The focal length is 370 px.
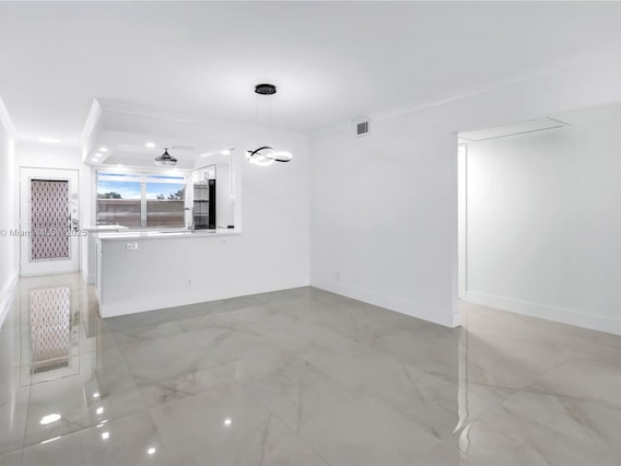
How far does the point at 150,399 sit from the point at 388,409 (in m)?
1.67

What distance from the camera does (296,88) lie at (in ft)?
13.4

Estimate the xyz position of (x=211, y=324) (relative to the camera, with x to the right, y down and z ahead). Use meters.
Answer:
(-1.18, 1.09, 4.39)

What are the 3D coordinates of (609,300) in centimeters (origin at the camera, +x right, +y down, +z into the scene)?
(339, 76, 436)

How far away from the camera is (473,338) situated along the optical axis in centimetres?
407

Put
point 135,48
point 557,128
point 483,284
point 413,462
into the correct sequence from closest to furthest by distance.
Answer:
point 413,462, point 135,48, point 557,128, point 483,284

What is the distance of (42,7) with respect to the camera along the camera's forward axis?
246cm

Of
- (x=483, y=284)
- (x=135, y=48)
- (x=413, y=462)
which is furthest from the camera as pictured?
(x=483, y=284)

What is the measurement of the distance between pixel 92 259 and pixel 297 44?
18.5ft

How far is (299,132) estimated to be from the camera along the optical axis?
6.37 meters

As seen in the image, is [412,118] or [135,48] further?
[412,118]

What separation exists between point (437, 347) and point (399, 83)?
2.77 meters

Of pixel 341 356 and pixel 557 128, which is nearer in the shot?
pixel 341 356

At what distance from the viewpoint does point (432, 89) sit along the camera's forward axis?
417 cm

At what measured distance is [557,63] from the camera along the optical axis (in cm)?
345

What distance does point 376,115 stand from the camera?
524cm

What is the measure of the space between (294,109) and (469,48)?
235 cm

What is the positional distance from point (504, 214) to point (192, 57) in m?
4.45

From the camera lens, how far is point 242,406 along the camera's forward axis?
255 centimetres

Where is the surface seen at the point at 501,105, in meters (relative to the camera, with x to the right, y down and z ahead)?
(1.98, -1.33, 3.95)

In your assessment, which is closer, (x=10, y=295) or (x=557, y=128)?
(x=557, y=128)

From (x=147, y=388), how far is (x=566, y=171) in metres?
5.15

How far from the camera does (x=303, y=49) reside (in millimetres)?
3125
